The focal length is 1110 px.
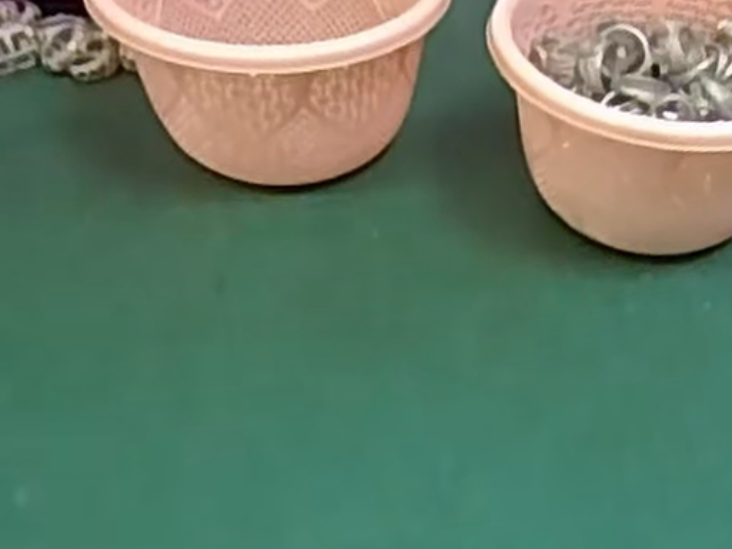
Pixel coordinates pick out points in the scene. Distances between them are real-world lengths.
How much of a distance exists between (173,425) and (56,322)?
78 millimetres

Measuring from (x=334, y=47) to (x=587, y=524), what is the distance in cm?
22.2

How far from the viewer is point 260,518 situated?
15.38 inches

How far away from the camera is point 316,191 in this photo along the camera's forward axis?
0.524 meters

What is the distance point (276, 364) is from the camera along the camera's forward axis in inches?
17.61

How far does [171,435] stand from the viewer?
42.2 cm

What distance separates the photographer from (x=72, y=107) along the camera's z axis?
0.581 metres

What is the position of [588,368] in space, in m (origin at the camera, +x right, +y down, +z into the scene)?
(0.090, 0.038, 0.434)

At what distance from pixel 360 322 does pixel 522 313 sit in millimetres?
67

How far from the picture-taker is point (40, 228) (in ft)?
1.704

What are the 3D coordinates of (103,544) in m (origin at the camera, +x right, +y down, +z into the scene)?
(-0.083, 0.090, 0.386)

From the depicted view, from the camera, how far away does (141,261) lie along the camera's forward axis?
1.637 ft

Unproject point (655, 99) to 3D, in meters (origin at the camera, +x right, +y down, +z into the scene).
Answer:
(0.129, -0.078, 0.477)

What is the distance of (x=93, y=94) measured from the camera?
58.6 centimetres

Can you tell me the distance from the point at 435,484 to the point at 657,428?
8.7 centimetres

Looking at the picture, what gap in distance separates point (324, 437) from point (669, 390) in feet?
0.439

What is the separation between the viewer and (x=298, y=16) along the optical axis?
58.5cm

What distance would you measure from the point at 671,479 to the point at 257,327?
0.583 feet
